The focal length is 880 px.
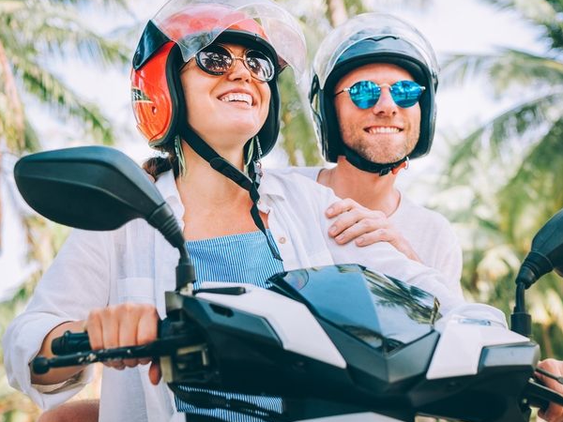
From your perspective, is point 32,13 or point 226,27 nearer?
point 226,27

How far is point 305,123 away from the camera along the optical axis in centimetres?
1426

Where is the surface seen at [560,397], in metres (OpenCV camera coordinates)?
(0.52, 0.35, 1.69)

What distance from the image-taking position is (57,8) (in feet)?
52.1

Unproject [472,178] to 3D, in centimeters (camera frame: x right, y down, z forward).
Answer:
(772, -132, 3618)

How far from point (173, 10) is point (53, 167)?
44.5 inches

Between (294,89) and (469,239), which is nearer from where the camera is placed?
(294,89)

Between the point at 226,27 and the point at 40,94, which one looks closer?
the point at 226,27

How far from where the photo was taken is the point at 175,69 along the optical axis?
249cm

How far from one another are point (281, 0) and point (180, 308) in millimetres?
16044

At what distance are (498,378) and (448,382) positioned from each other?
13cm

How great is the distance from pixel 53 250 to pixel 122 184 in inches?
673

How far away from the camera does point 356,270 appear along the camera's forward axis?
156cm

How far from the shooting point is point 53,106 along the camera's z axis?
53.3 feet

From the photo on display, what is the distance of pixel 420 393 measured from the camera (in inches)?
54.0

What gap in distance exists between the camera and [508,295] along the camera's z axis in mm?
32088

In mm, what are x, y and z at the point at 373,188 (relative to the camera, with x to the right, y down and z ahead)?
(428, -108, 4119)

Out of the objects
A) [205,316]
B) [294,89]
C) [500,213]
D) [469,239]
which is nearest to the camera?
[205,316]

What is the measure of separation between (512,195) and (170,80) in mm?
19231

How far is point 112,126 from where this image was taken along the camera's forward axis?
1649cm

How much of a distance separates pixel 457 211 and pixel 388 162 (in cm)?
3108

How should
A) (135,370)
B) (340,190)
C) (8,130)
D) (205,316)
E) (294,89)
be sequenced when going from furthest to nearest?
1. (294,89)
2. (8,130)
3. (340,190)
4. (135,370)
5. (205,316)

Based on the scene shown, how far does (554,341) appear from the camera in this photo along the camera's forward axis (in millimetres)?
35903
